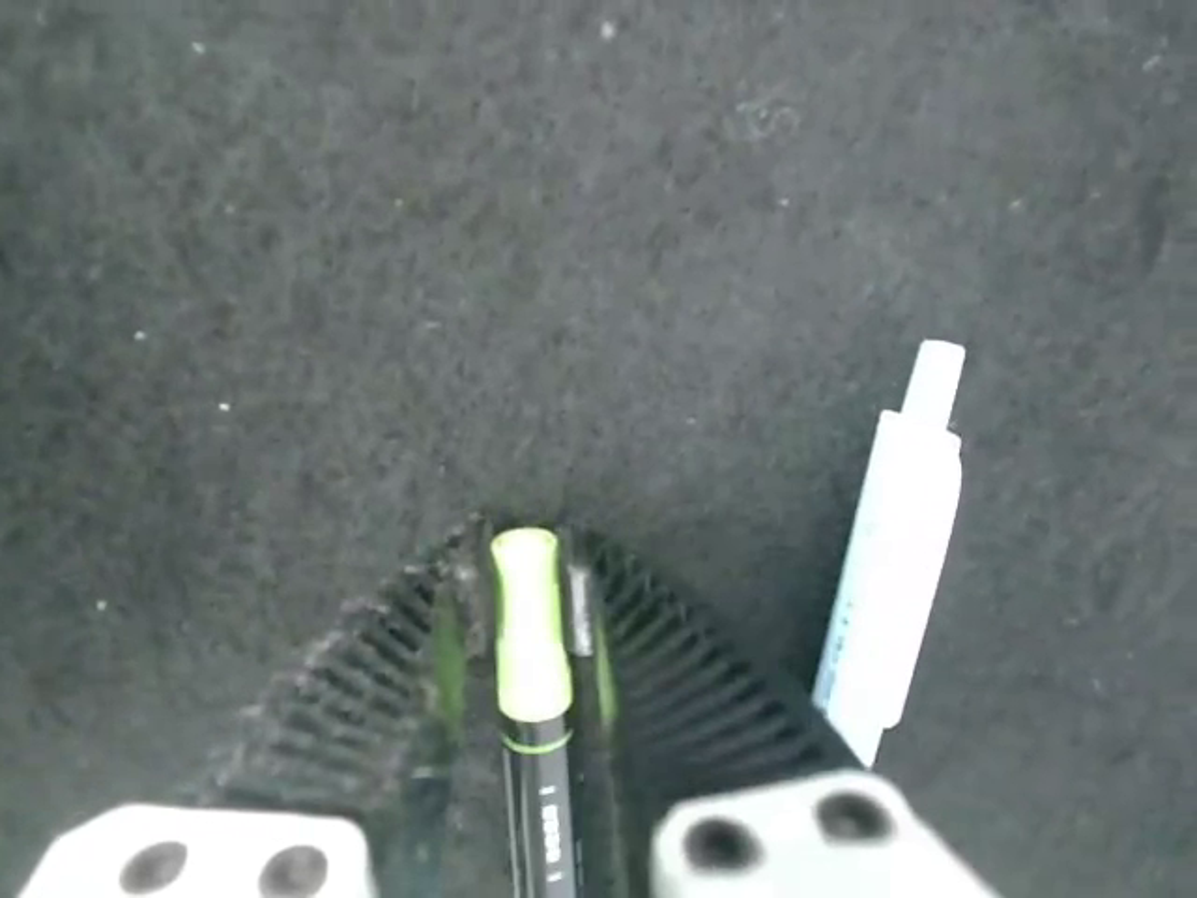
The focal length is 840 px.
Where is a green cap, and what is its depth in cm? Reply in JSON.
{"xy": [530, 653], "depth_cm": 12.4}
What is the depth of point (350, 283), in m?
0.112
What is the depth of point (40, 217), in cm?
10.8
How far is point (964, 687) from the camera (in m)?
0.131
